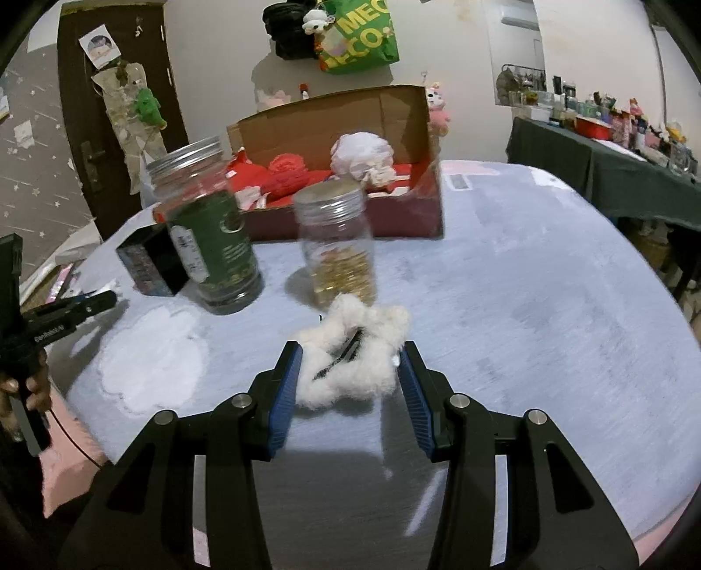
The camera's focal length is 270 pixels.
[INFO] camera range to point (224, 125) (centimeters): 127.0
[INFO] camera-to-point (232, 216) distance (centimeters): 17.3
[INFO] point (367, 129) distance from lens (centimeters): 40.7
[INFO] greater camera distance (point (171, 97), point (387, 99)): point (171, 97)
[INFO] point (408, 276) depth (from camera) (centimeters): 19.5
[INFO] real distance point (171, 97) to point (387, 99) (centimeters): 159.7
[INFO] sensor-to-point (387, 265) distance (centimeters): 20.9
